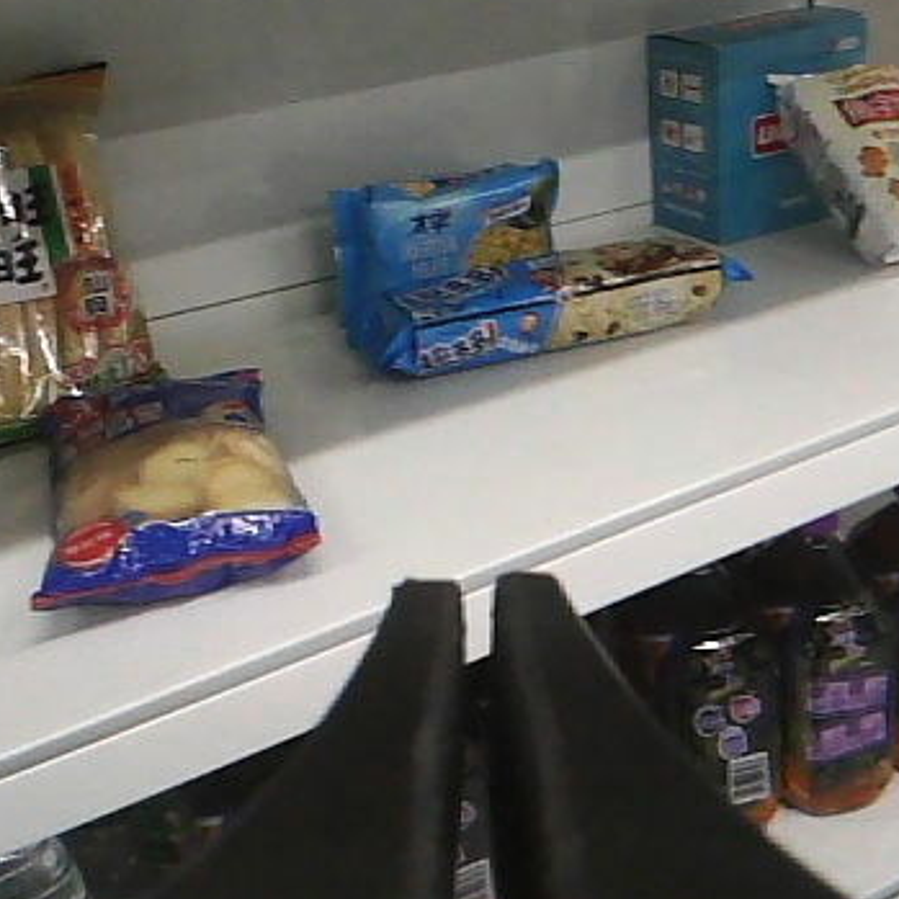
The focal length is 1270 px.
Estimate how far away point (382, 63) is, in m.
0.839
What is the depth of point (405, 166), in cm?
87.1
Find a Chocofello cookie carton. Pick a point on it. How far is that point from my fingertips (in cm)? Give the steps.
Where the fingertips would meet: pixel (470, 673), depth ≈ 12.0 cm
Chocofello cookie carton: pixel (730, 181), depth ≈ 90.5 cm
Ahead = object depth - fingertip depth = 90.5 - 12.0 = 78.5 cm
Right of the fingertips ≈ 18.5 cm
Down from the fingertips ≈ -15.6 cm
Total distance = sqrt(ahead^2 + right^2 + down^2) = sqrt(78.5^2 + 18.5^2 + (-15.6)^2) = 82.1 cm
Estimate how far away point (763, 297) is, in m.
0.811
